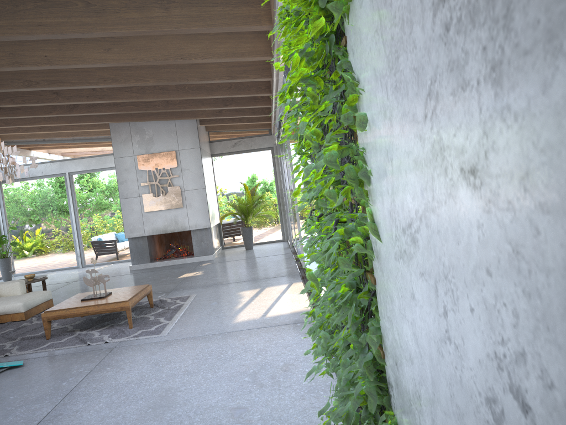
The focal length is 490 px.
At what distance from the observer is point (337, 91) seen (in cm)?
133

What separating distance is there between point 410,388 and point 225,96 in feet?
26.4

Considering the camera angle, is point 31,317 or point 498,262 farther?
point 31,317

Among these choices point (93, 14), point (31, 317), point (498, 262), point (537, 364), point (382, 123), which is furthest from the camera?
point (31, 317)

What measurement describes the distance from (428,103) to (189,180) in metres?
11.2

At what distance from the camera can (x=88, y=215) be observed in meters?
13.7

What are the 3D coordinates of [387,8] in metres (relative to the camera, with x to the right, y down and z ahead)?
(0.19, -0.37, 0.89)

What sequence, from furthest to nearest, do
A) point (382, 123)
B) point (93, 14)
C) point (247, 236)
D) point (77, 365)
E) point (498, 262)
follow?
1. point (247, 236)
2. point (93, 14)
3. point (77, 365)
4. point (382, 123)
5. point (498, 262)

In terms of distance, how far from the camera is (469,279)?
0.67 meters

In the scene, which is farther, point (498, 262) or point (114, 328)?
point (114, 328)

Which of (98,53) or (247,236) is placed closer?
(98,53)

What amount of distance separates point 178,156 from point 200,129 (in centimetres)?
103

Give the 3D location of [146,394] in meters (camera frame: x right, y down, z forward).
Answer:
(-1.05, 1.39, 3.75)

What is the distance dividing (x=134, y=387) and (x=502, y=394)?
3812mm

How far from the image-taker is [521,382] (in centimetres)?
55

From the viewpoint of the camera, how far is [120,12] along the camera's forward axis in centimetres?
509

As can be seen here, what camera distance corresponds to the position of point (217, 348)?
468 cm

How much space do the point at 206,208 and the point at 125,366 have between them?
7342mm

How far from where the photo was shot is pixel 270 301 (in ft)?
21.1

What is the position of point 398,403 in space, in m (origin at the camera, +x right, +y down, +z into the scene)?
(0.29, 0.48, 1.24)

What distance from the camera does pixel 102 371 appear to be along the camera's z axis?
4444 mm

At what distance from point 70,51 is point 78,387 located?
167 inches

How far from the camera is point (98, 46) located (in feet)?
20.5
